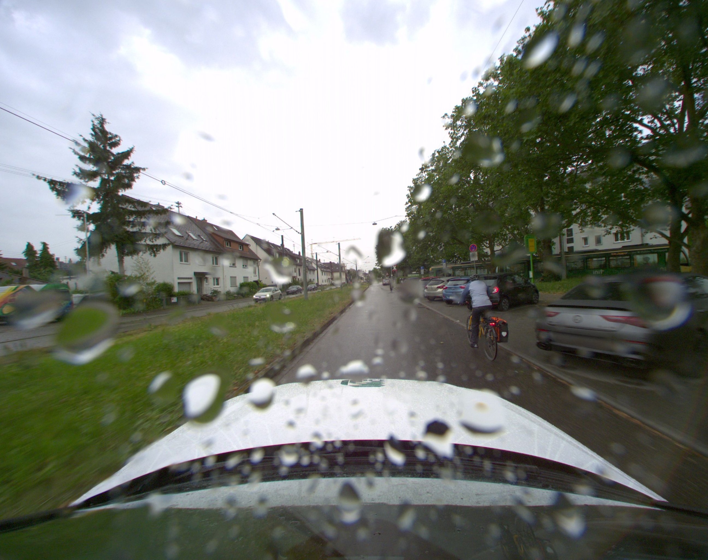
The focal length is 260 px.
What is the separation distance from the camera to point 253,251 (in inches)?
2206

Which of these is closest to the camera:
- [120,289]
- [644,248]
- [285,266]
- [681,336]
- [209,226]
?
[681,336]

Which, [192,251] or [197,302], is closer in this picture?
[197,302]

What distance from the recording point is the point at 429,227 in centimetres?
3125

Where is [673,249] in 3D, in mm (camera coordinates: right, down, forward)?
(18734, -1714, 15800)

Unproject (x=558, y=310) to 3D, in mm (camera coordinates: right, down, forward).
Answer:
(3285, 522, 4359)

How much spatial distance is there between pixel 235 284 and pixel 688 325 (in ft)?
142

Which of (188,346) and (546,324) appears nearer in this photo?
(546,324)

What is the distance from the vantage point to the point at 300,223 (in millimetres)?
19957

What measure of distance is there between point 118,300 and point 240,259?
76.4ft

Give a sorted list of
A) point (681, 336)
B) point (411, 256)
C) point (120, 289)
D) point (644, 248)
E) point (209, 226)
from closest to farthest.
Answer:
point (681, 336), point (120, 289), point (644, 248), point (209, 226), point (411, 256)

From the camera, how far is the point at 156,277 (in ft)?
92.1

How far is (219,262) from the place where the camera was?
3651 cm

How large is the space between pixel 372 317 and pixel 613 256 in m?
33.4

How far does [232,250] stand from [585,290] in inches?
1682

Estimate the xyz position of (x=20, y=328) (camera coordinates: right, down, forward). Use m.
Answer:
(-18.59, 2.70, 14.58)

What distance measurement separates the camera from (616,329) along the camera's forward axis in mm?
3673

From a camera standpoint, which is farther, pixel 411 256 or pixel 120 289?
pixel 411 256

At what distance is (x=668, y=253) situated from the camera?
16.0m

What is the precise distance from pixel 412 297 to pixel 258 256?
1717 inches

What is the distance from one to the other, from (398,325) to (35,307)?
21856 millimetres

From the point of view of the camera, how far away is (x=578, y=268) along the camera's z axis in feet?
98.1

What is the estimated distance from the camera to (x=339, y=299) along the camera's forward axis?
1788 centimetres
